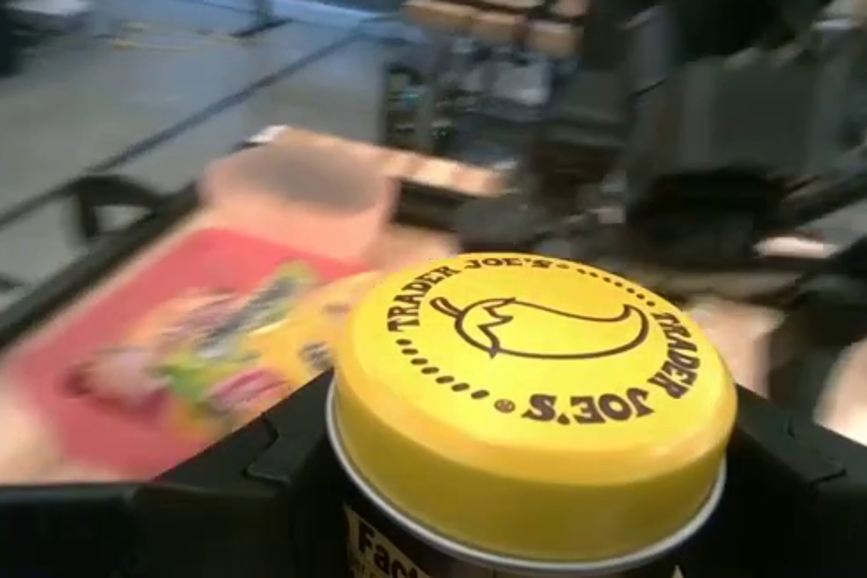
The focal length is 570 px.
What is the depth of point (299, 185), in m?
0.591
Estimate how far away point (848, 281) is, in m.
0.199
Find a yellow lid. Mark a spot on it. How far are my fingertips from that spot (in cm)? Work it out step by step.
Where the fingertips would meet: at (513, 370), depth ≈ 11.0 cm
Yellow lid: at (531, 380), depth ≈ 6.2 cm
Ahead = object depth - fingertip depth = 6.2 - 11.0 = -4.8 cm
Right of the fingertips ≈ -0.2 cm
Down from the fingertips ≈ -0.7 cm
Straight-line distance = √(ahead² + right² + down²) = √((-4.8)² + (-0.2)² + (-0.7)²) = 4.9 cm
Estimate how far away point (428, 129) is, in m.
2.051
